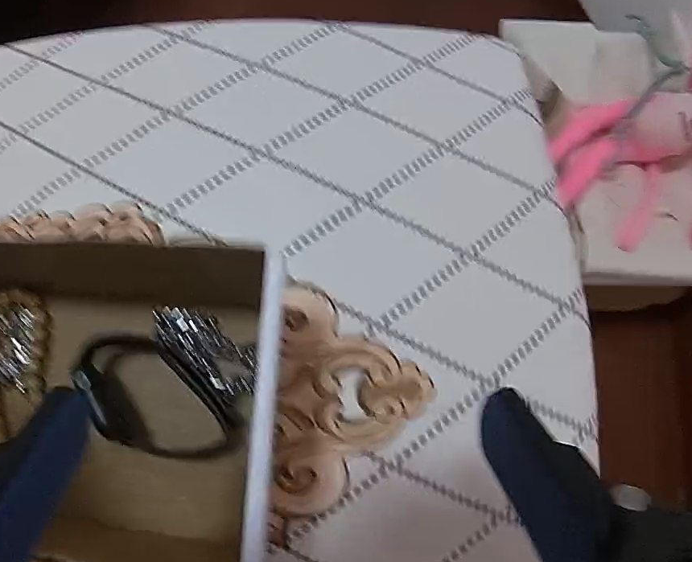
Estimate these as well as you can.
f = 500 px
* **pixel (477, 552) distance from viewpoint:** 8.2 in
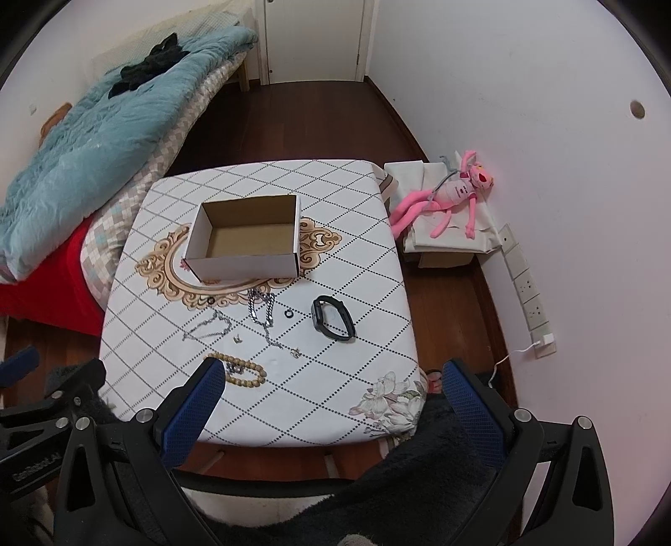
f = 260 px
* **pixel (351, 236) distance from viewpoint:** 18.2 in
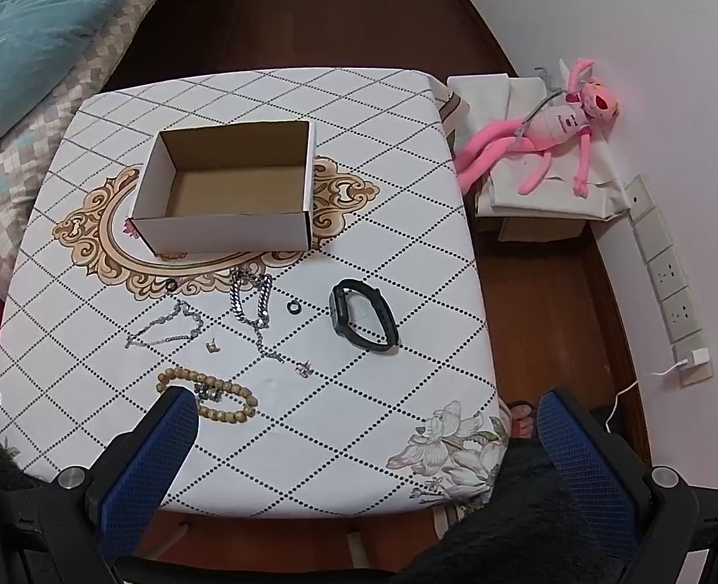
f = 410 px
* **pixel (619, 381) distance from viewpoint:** 31.4 in
